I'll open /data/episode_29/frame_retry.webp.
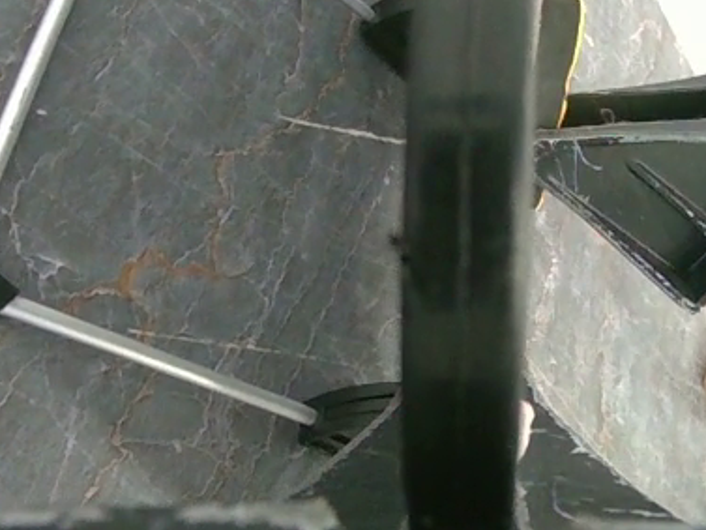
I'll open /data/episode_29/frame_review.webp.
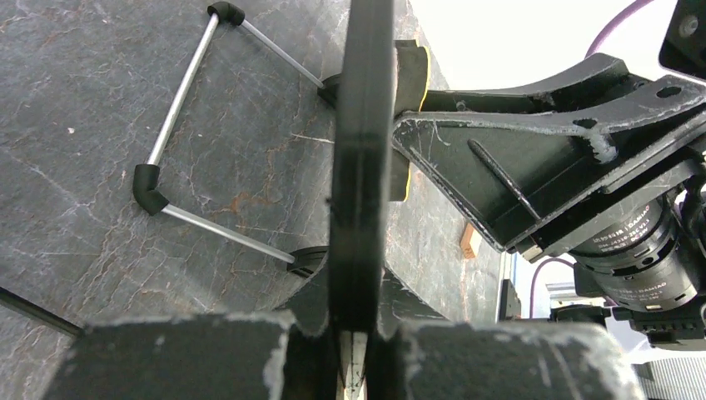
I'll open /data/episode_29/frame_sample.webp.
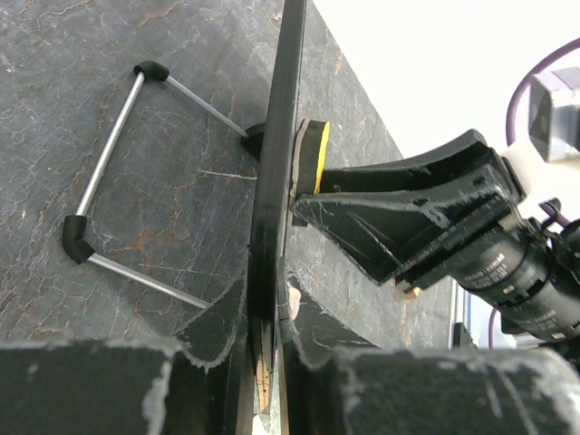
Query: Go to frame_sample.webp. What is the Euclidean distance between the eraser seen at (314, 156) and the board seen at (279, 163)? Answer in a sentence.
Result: The segment joining the eraser seen at (314, 156) and the board seen at (279, 163) has a length of 0.141 m.
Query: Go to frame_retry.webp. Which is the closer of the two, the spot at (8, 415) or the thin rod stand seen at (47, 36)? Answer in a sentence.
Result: From the camera's viewpoint, the closer of the spot at (8, 415) and the thin rod stand seen at (47, 36) is the spot at (8, 415).
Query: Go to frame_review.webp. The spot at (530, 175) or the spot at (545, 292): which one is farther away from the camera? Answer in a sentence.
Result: Between the spot at (530, 175) and the spot at (545, 292), the greater distance from the camera belongs to the spot at (545, 292).
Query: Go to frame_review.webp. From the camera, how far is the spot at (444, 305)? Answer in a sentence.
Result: Measured from the camera, the spot at (444, 305) is 0.416 m away.
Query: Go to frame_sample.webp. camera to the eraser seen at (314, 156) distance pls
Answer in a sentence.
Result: From where the picture was taken, the eraser seen at (314, 156) is about 0.254 m away.
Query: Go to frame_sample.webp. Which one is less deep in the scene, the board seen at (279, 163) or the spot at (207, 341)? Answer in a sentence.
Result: Between the board seen at (279, 163) and the spot at (207, 341), the one closer to the camera is the spot at (207, 341).
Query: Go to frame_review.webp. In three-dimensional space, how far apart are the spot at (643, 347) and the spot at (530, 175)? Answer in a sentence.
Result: The distance of the spot at (643, 347) from the spot at (530, 175) is about 0.397 m.
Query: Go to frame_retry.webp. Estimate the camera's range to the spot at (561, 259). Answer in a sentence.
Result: The estimated depth of the spot at (561, 259) from the camera is 0.365 m.
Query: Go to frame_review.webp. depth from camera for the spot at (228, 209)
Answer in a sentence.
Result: From where the picture was taken, the spot at (228, 209) is about 0.216 m away.
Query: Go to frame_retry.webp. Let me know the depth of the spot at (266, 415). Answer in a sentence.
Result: The camera is separated from the spot at (266, 415) by 0.232 m.
